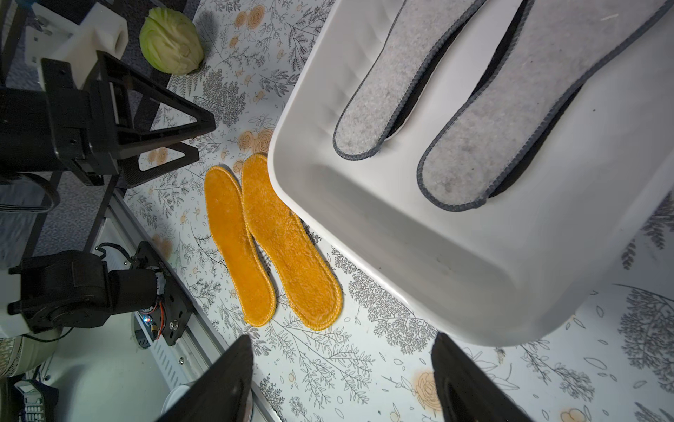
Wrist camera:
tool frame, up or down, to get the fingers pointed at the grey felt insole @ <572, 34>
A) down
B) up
B

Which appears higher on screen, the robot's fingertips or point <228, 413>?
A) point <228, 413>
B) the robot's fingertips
B

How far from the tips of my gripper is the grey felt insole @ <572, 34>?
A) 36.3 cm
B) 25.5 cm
B

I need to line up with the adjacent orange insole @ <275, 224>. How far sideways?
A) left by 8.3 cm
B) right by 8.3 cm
A

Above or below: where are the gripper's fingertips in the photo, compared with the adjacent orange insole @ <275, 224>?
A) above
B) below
B

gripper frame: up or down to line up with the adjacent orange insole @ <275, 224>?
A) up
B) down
B

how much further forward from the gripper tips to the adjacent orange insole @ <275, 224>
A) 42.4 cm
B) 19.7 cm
B

